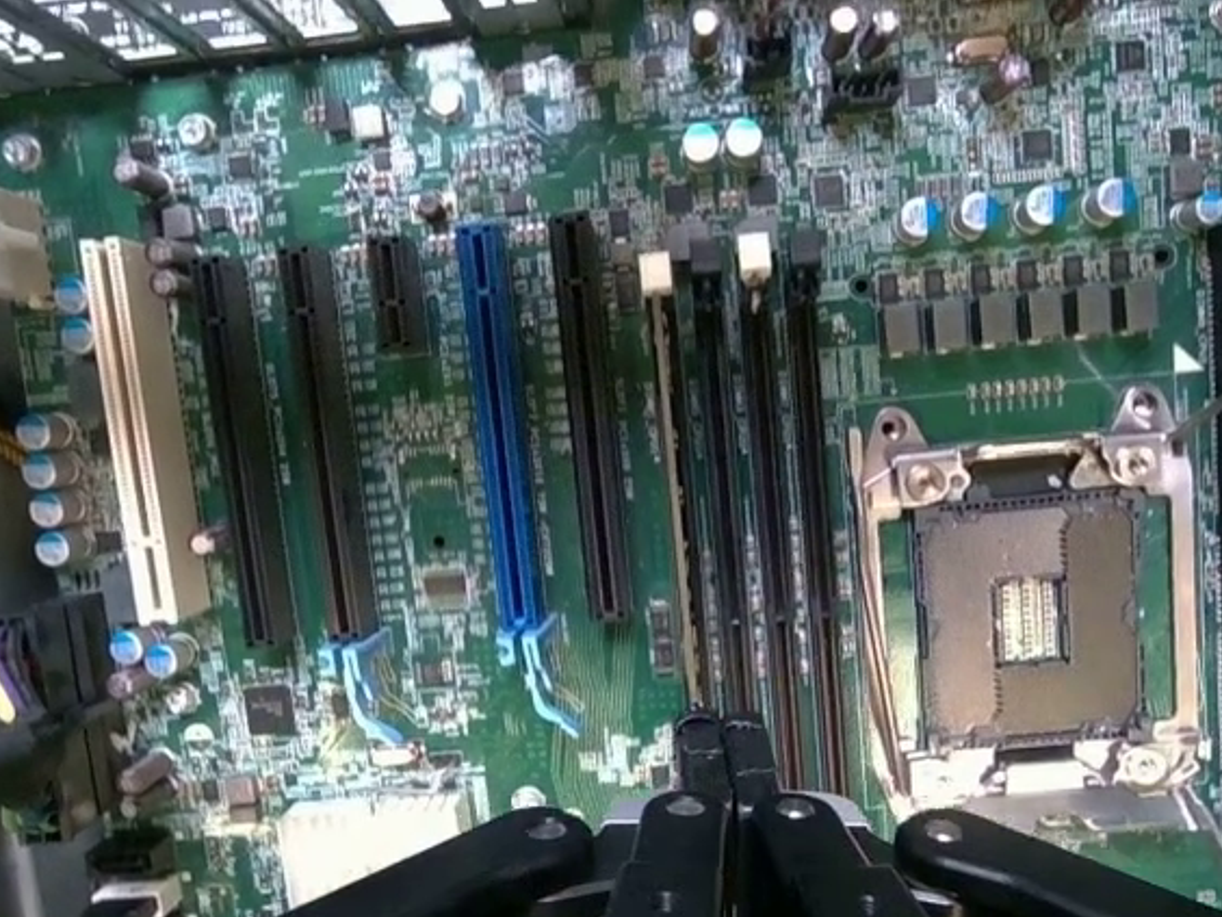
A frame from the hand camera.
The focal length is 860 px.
[request] Suppose someone mistakenly exchanged the positions of the ram and the empty CPU socket. Would the ram end up on the left or right of the empty CPU socket from this camera's view?
[reply] right
[request] Once the photo is flipped top to bottom, which side of the frame holds the empty CPU socket, left or right?
[reply] right
